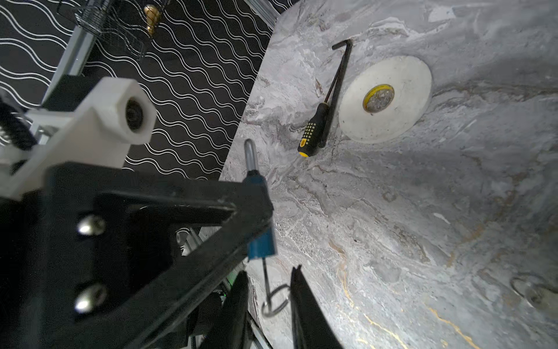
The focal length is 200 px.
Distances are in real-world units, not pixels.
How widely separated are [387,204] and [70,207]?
0.27 metres

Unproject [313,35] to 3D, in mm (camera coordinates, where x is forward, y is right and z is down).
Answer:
(456, 102, -294)

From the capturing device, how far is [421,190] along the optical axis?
0.21 meters

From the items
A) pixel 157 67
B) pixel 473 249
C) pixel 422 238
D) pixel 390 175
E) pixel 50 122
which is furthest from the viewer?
pixel 157 67

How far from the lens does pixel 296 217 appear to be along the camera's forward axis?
32.8 cm

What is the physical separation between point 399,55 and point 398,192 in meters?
0.19

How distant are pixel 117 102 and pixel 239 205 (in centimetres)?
9.4

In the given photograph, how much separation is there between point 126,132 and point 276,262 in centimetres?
28.7

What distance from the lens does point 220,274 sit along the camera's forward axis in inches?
3.88

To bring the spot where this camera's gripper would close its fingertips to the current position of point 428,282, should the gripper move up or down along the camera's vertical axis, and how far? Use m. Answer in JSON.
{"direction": "down", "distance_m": 0.050}

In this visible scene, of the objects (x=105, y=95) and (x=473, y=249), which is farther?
(x=473, y=249)

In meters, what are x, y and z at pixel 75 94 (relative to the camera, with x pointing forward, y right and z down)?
(0.111, -0.111, -0.040)

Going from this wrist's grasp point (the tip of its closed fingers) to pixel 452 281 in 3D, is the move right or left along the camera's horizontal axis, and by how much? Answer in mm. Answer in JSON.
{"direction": "right", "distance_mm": 165}

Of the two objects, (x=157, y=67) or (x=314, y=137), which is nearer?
(x=314, y=137)

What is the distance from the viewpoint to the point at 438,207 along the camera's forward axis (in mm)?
197

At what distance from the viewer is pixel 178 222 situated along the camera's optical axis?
0.395 feet

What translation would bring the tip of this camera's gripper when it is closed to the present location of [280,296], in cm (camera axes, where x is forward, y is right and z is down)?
(21.1, 1.7, 13.5)

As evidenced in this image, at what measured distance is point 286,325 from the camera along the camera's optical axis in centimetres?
28.0

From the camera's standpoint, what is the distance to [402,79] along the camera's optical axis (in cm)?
25.4

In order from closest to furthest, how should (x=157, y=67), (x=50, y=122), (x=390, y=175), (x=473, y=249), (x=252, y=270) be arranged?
(x=50, y=122) < (x=473, y=249) < (x=390, y=175) < (x=252, y=270) < (x=157, y=67)

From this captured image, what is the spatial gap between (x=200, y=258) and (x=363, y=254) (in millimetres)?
224

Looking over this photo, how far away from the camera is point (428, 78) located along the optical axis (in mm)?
231

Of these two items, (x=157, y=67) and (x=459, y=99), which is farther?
(x=157, y=67)

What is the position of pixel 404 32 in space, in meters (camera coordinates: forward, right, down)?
(0.284, 0.196, -0.187)

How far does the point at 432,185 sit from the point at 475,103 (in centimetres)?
8.8

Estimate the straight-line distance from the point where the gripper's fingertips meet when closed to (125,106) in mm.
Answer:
122

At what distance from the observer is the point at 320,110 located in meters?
0.34
